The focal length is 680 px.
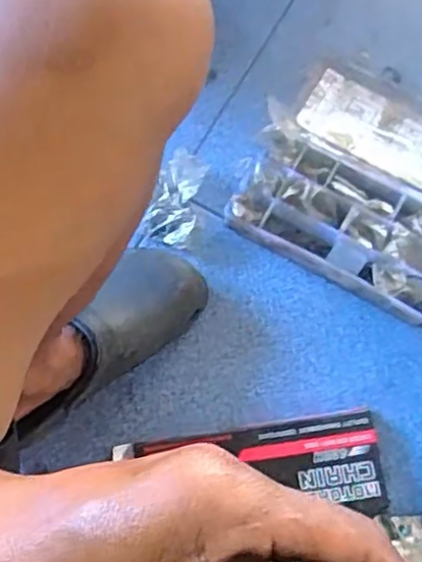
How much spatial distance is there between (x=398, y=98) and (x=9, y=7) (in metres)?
0.602

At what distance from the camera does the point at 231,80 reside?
762 mm

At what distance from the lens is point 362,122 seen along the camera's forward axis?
29.12 inches

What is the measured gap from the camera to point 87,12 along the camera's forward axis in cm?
22.4

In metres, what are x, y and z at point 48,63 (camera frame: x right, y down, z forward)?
(-0.055, -0.073, 0.227)

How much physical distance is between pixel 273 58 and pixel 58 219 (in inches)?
22.73

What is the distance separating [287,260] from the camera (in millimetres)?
704

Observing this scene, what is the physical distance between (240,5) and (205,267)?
31.8cm

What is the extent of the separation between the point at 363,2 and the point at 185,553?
2.547 feet

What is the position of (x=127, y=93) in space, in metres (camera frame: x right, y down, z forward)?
(-0.029, -0.065, 0.236)

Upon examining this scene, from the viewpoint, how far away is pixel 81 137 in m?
0.240

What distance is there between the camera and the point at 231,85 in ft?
2.497

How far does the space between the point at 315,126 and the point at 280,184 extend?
9.0cm

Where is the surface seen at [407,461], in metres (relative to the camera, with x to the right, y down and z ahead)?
(0.189, 0.174, 0.658)

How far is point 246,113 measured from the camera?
0.747m

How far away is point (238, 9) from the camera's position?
78.6cm

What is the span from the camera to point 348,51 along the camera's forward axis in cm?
76.6
